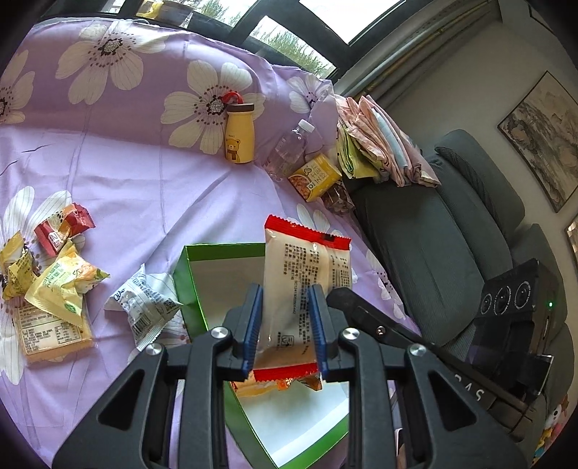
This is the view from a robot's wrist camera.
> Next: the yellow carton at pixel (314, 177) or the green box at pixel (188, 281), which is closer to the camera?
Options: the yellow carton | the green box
the green box
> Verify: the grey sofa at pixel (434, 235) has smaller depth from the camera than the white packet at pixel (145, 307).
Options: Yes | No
No
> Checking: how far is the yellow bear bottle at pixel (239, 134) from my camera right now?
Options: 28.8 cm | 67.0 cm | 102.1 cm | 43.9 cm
43.9 cm
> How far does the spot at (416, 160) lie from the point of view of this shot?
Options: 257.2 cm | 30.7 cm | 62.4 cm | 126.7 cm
62.4 cm
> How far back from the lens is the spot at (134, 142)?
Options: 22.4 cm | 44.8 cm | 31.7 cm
31.7 cm
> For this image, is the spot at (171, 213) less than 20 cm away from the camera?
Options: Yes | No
No
